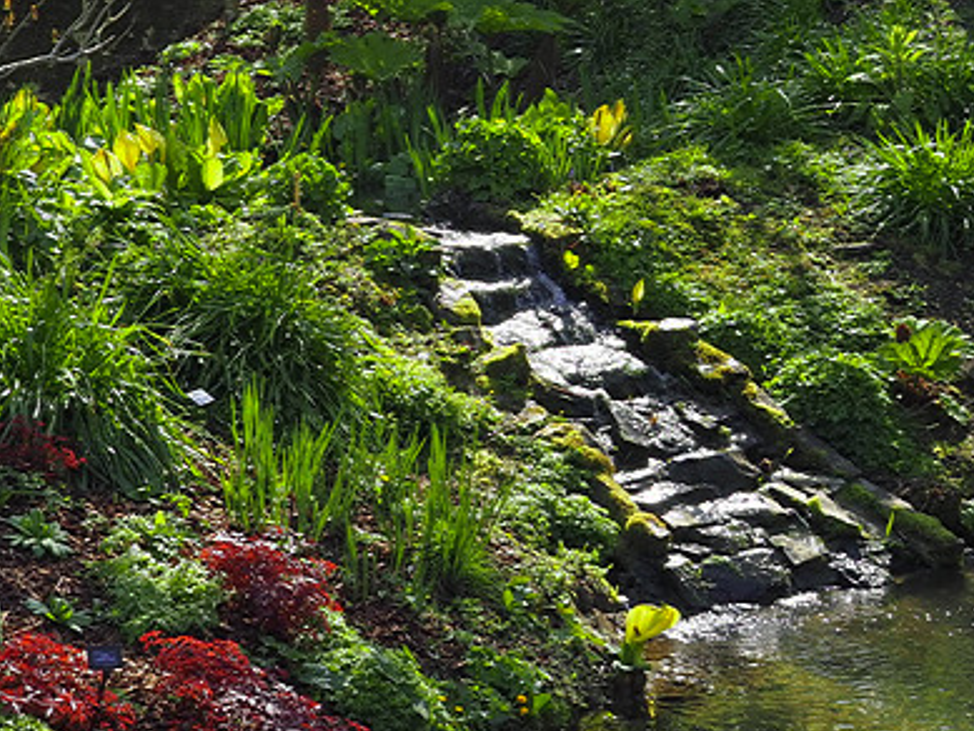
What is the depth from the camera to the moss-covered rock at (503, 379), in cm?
646.9
